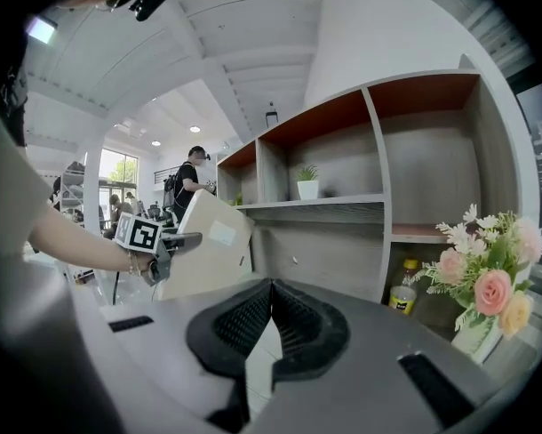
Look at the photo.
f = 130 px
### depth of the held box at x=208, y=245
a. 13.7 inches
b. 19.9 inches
a.

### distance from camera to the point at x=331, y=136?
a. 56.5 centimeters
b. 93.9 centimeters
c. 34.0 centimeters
c.

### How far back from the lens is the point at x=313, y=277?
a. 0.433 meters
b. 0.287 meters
a.

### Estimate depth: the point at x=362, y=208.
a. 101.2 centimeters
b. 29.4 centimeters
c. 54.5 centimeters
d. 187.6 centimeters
b.

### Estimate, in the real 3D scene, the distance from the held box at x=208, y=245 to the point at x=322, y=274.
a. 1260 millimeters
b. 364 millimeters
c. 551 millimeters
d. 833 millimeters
b.

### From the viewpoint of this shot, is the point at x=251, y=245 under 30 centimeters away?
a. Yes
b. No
b.

